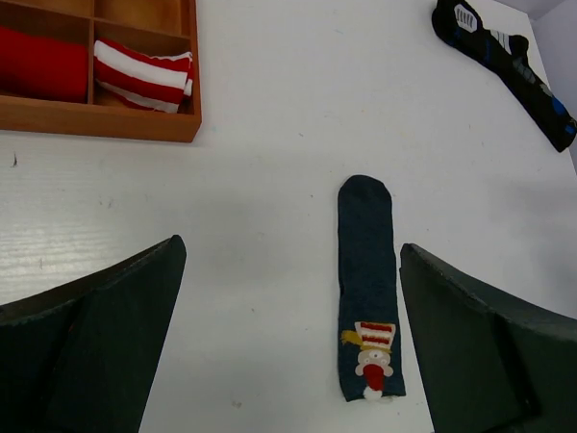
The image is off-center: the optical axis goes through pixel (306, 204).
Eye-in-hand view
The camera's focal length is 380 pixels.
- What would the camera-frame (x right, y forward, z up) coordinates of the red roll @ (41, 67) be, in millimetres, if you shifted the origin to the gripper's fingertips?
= (-201, 142, 125)
